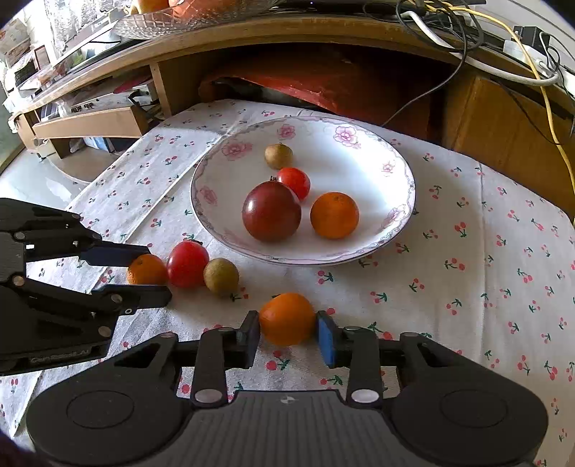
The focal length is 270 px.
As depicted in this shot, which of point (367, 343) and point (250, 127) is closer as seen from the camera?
point (367, 343)

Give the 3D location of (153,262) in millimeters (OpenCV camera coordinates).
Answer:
(-99, 7, 175)

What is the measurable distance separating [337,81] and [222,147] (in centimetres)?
19.0

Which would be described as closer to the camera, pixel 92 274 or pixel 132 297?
pixel 132 297

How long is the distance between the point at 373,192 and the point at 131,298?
206 mm

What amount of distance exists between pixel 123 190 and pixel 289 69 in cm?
27.3

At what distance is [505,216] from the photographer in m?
0.201

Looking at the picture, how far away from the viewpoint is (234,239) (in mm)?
183

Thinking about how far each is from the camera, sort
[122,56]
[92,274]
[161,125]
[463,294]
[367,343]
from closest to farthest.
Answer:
[367,343], [463,294], [92,274], [122,56], [161,125]

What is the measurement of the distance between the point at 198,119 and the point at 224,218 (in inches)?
8.83

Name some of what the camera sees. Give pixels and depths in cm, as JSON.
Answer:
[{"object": "plate", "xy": [403, 169], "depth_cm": 20.6}]

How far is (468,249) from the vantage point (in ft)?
0.621

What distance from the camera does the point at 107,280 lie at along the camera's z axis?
19.0 cm

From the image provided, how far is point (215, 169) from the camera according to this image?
0.228 metres

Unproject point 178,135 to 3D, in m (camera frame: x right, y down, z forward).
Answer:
(-0.150, -0.157, 0.311)

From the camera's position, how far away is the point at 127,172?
27.4 cm

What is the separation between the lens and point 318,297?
0.179 metres

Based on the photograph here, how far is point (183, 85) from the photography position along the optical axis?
1.086ft
